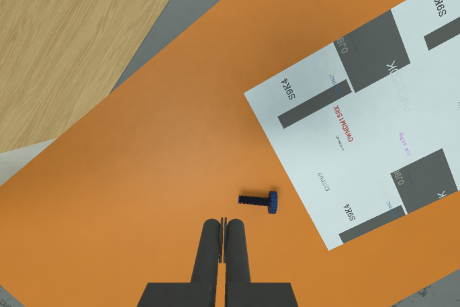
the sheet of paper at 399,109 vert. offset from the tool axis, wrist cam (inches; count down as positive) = -2.4
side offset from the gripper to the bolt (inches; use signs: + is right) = 1.5
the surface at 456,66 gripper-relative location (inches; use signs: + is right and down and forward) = [8.9, -4.0, 4.8]
